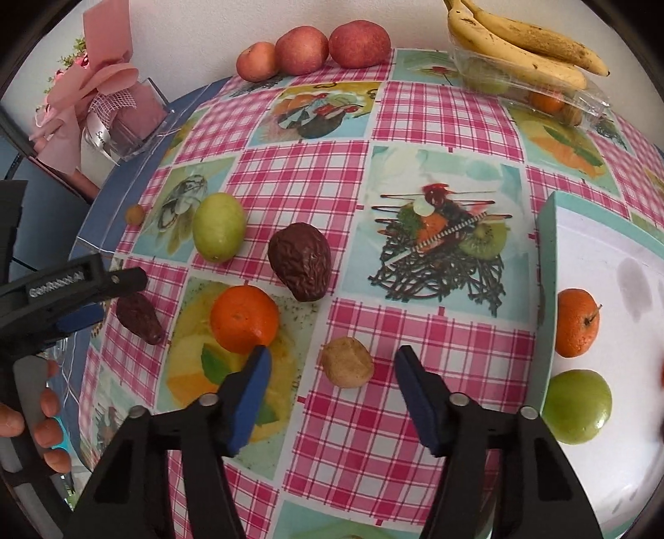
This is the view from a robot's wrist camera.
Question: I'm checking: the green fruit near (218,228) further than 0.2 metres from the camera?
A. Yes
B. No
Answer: B

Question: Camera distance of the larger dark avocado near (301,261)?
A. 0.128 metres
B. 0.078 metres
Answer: A

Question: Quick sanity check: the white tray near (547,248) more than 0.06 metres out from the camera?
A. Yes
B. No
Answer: A

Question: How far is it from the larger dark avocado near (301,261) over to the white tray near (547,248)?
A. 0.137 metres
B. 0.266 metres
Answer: A

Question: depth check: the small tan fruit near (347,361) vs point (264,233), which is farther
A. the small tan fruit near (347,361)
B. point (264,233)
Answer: B

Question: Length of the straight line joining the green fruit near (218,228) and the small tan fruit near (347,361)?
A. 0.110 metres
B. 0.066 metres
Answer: A

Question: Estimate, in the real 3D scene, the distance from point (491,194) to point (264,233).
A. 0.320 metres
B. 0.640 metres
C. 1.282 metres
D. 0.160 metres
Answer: D

